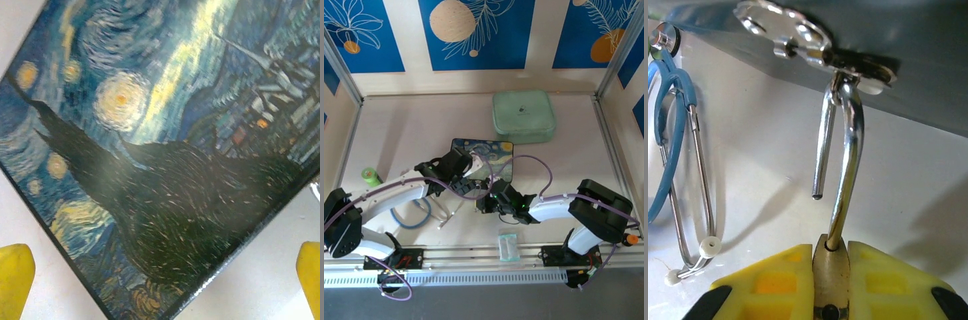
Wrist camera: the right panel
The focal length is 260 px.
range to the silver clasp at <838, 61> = 6.4 centimetres
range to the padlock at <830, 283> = 7.3 centimetres
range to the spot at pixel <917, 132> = 10.4 centimetres
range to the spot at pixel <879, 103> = 10.3 centimetres
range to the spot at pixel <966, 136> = 8.9 centimetres
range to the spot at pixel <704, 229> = 20.2 centimetres
